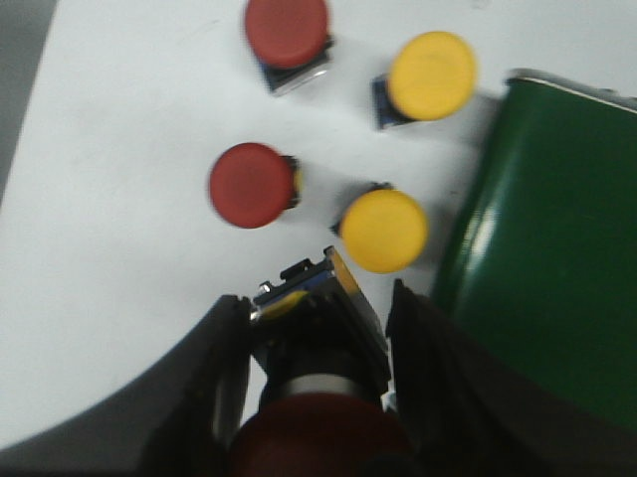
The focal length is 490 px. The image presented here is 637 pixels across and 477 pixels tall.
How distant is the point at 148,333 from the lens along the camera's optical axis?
29.9 cm

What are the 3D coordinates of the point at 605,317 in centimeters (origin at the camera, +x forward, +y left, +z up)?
(22.8, -13.2, -4.7)

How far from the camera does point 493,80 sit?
288 mm

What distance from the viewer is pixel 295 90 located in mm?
289

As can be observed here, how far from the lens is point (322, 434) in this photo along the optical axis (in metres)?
0.09

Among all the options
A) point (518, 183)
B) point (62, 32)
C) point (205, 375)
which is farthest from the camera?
point (62, 32)

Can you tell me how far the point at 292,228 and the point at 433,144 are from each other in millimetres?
98

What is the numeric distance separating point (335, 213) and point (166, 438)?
232 millimetres

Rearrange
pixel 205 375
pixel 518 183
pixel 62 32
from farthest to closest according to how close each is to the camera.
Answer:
pixel 62 32, pixel 518 183, pixel 205 375

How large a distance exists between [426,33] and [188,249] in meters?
0.18

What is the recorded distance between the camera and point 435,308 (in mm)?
115

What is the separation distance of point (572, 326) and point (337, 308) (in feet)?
0.51

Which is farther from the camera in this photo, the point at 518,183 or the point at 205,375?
the point at 518,183

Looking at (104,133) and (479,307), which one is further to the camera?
(104,133)

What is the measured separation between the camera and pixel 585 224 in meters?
0.22

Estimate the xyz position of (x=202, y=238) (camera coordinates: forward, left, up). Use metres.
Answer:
(0.295, 0.071, -0.013)

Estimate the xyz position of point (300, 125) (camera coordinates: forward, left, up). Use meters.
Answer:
(0.290, 0.012, 0.054)

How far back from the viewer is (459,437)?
8.0cm

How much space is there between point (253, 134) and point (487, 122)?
13.9 centimetres

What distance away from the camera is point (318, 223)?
0.29m

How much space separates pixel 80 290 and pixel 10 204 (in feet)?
0.21

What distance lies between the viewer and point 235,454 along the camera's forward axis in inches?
3.55
